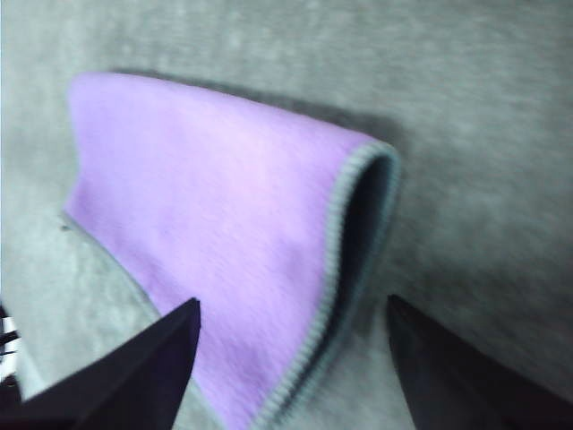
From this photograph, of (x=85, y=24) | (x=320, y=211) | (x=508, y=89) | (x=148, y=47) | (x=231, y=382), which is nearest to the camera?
(x=508, y=89)

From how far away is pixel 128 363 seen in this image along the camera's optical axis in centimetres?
8.5

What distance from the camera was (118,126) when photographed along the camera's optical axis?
240mm

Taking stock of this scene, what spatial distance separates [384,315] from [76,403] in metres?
0.09

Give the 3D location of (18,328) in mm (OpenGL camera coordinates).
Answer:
(-315, -131, -464)

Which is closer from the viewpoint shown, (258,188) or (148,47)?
(258,188)

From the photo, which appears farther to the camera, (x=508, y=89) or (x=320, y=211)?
(x=320, y=211)

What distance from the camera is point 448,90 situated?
0.375ft

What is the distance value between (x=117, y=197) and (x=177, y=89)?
91 millimetres

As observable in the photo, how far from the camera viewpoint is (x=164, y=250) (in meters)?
0.21

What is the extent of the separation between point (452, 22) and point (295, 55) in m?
0.06

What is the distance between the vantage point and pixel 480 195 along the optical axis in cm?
10.7

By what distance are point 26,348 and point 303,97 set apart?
17.62 inches

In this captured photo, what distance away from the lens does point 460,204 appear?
11.1cm

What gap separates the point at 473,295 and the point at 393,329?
0.080ft

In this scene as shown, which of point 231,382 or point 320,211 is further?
point 231,382

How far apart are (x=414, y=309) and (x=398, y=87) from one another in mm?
67

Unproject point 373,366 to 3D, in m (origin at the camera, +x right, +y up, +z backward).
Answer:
(0.025, -0.048, -0.129)

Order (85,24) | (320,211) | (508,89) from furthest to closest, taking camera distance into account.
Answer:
(85,24) → (320,211) → (508,89)

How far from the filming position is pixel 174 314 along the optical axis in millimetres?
111

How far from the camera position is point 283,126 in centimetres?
13.9

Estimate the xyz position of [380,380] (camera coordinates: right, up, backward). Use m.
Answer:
(0.027, -0.052, -0.127)

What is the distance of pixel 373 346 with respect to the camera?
129mm
